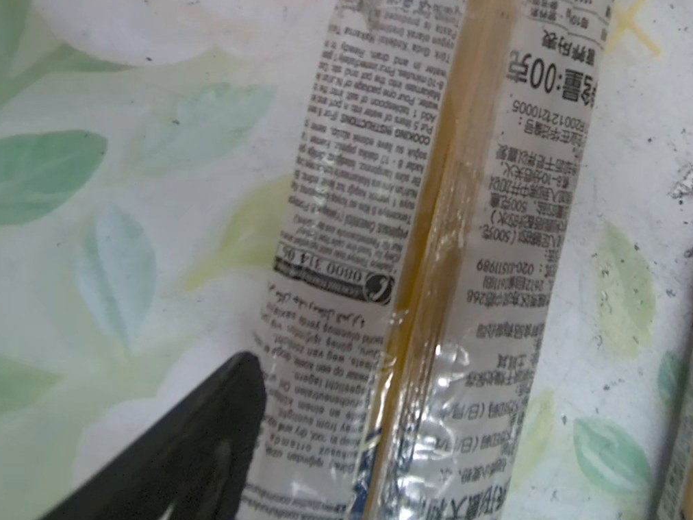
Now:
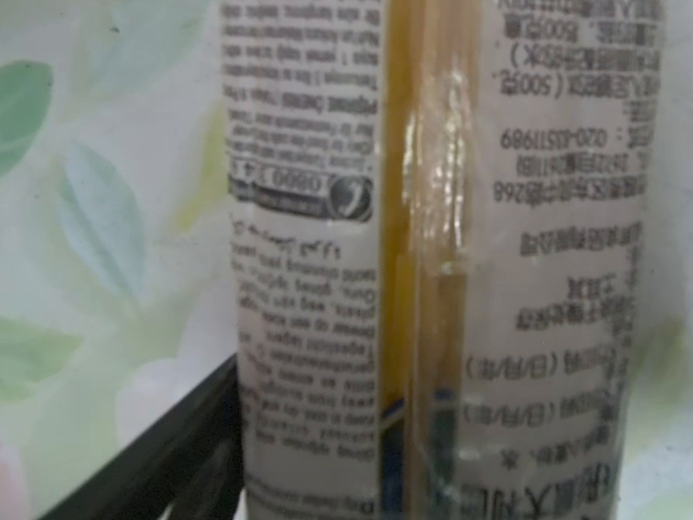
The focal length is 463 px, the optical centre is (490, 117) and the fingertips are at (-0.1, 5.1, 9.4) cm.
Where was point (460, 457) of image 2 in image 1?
[413, 473]
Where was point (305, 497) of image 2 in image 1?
[295, 500]
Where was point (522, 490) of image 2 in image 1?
[448, 499]
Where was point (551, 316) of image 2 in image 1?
[486, 378]
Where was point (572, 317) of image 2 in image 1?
[497, 380]
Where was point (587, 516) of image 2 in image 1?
out of view
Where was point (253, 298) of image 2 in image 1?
[285, 348]
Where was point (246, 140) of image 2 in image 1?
[307, 239]
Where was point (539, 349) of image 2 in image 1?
[476, 400]
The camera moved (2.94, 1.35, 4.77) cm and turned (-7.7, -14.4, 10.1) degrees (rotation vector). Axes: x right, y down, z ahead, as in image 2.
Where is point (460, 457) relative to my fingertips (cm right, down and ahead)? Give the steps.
Match in image 1: (413, 473)
Lens distortion: small
With the camera's turn undone = (413, 473) rotated by (7.7, 14.4, -10.1) degrees = (585, 382)
Shift in x = 585 - 460 = 125 px
Pixels from centre = 585 - 490 = 95 px
Depth = (focal length · move right - pixels from centre · move ahead) / shift = (463 · 2.94 - 95 · 4.77) / 125 = (1361.22 - 453.15) / 125 = 908.07 / 125 = 7.3 cm
Right of the camera ≈ -0.5 cm
Down from the camera ≈ 5.0 cm
Offset = (right, down, depth) - fingertips = (-0.5, 5.0, 7.3) - (-0.1, 5.1, 9.4) = (-0.4, -0.1, -2.1) cm
If I closed now, would that point be between the fingertips? maybe
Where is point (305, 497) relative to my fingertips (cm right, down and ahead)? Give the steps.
Match in image 1: (295, 500)
Lens distortion: small
With the camera's turn undone = (295, 500) rotated by (7.7, 14.4, -10.1) degrees = (486, 404)
Shift in x = 486 - 305 = 181 px
Pixels from centre = 486 - 490 = -4 px
Depth = (focal length · move right - pixels from centre · move ahead) / shift = (463 · 2.94 - (-4) · 4.77) / 181 = (1361.22 - (-19.08)) / 181 = 1380.3 / 181 = 7.6 cm
Right of the camera ≈ -3.0 cm
Down from the camera ≈ 5.9 cm
Offset = (right, down, depth) - fingertips = (-3.0, 5.9, 7.6) - (-0.1, 5.1, 9.4) = (-2.9, 0.8, -1.8) cm
If I closed now, would that point be between the fingertips? maybe
